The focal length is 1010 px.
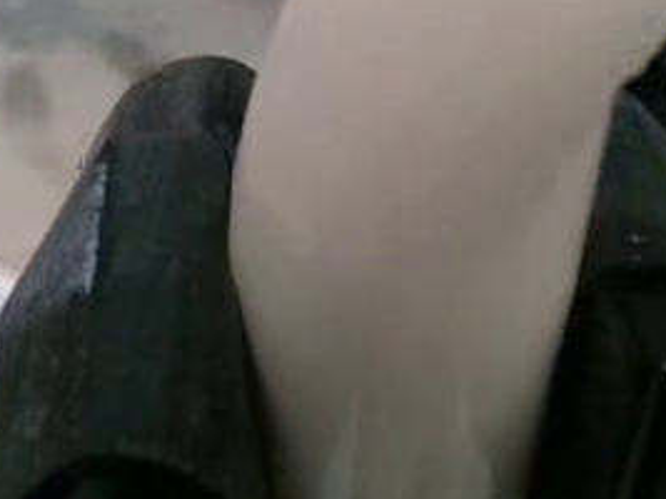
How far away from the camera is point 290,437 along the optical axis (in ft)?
0.224

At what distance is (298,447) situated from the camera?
0.225ft

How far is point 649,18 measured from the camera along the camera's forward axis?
83mm

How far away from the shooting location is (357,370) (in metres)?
0.065

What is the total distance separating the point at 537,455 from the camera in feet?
0.249

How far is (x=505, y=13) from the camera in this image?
0.081 metres

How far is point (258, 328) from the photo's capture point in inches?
2.62
